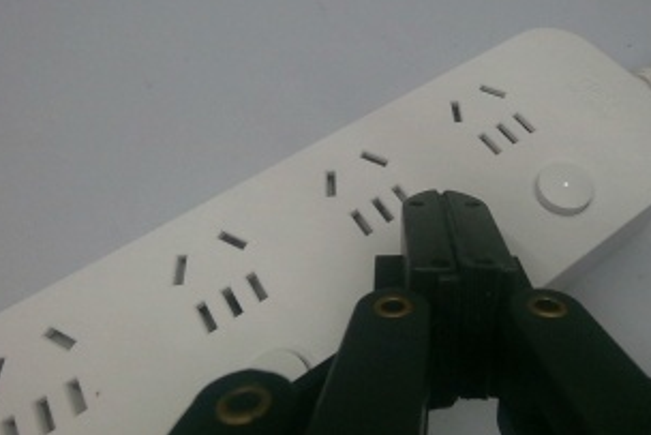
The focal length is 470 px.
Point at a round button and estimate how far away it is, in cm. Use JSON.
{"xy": [564, 185], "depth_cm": 12.1}
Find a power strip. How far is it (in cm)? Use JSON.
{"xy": [258, 258], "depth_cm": 11.3}
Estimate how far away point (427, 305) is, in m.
0.070
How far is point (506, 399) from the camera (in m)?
0.070
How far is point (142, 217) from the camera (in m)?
0.154
